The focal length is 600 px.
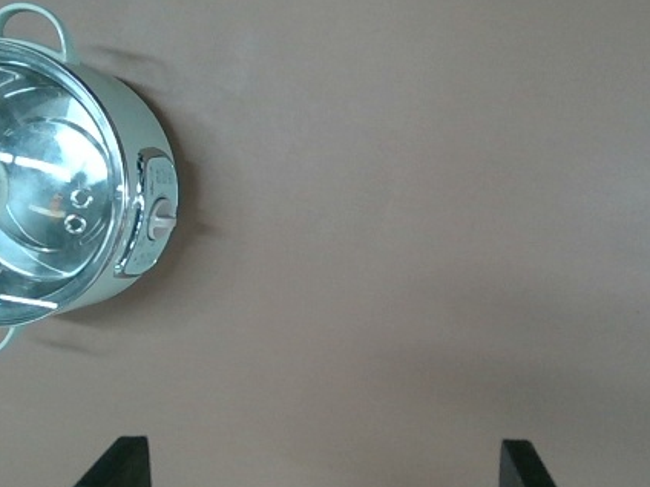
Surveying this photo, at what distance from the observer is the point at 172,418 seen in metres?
0.662

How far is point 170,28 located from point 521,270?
0.444 m

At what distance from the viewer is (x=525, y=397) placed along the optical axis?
2.042 ft

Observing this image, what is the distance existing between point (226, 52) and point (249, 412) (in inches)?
15.13

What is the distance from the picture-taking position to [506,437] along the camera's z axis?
628 mm

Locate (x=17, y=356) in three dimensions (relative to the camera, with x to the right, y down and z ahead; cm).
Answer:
(-33.8, 12.5, 67.3)

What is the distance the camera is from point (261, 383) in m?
0.649

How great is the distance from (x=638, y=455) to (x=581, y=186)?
298 mm

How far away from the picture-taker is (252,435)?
656mm

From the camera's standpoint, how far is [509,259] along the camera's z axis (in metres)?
0.612

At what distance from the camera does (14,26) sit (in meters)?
0.639

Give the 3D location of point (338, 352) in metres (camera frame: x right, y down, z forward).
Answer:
(0.015, 0.118, 0.638)

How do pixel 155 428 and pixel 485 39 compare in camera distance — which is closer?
pixel 485 39

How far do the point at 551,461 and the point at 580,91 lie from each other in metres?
0.394

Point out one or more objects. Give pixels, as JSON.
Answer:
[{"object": "pot", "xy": [14, 189]}]

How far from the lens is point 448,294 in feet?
2.037

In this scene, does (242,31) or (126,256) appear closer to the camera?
(126,256)

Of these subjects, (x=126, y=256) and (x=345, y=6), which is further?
(x=345, y=6)
